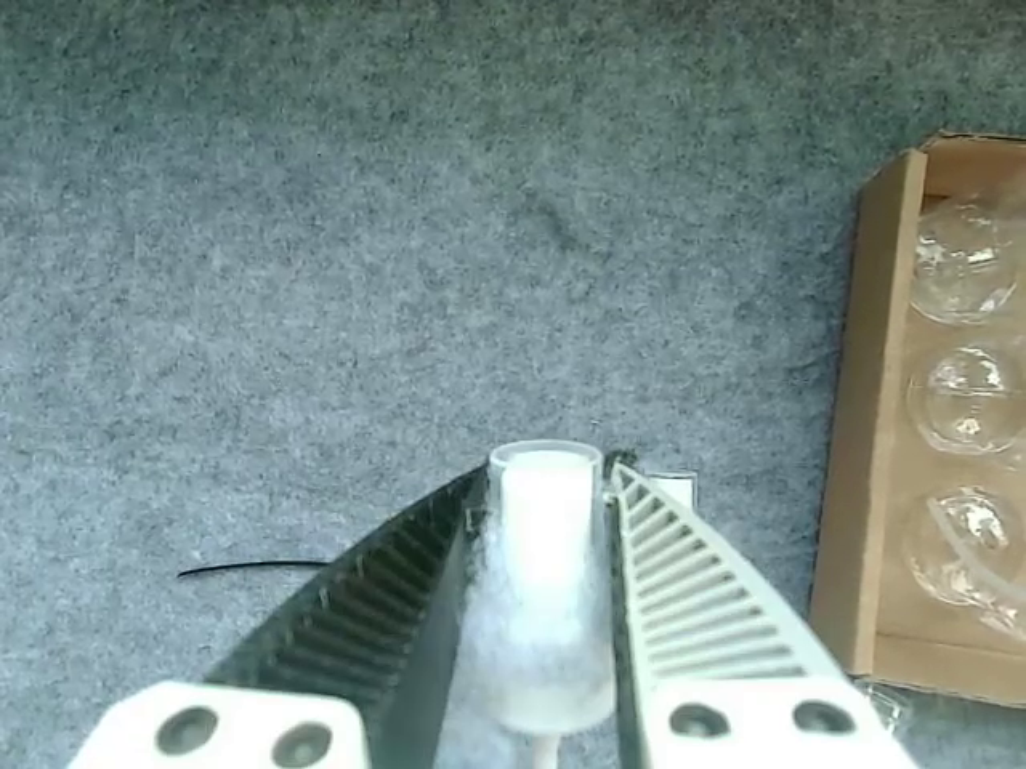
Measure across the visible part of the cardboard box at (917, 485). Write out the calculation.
Real size: about 15.3 cm
Endpoints: (917, 148), (917, 689)
Size in pixels = 689 - 148 = 541 px
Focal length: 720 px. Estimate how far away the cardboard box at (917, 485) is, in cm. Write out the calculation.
Distance = focal length * real size / size in pixels = 720 * 15.3 / 541 = 20.4 cm
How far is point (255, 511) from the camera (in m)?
0.264
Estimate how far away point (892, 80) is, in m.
0.241
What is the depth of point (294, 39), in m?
0.259
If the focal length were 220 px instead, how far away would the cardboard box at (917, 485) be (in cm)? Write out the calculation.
Distance = focal length * real size / size in pixels = 220 * 15.3 / 541 = 6.2 cm
